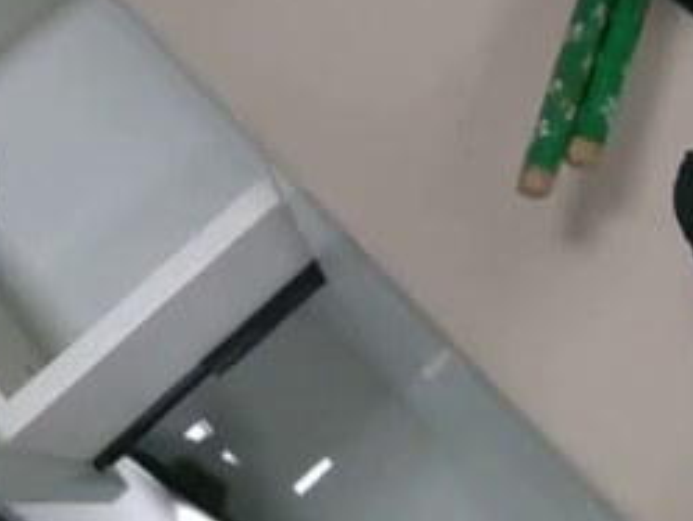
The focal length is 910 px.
1. Let me know the depth of point (40,310). Measure in mm. A rough figure will do. Answer in JSON.
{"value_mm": 640}
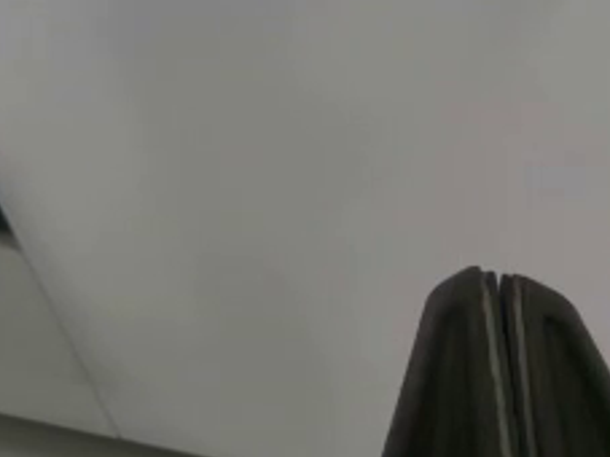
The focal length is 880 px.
2. Let me know the depth of point (522,30). Measure in mm. A rough figure will do. Answer in JSON.
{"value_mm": 382}
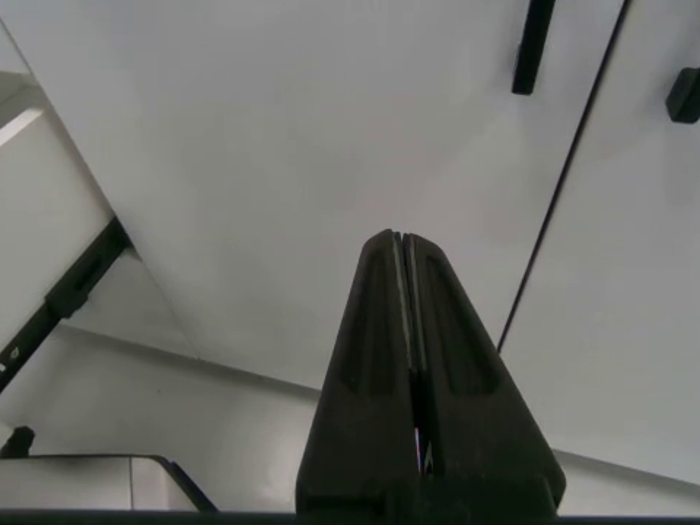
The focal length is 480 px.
3. Let me know the depth of point (638,333). Measure in mm. A rough figure will do. Answer in JSON.
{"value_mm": 408}
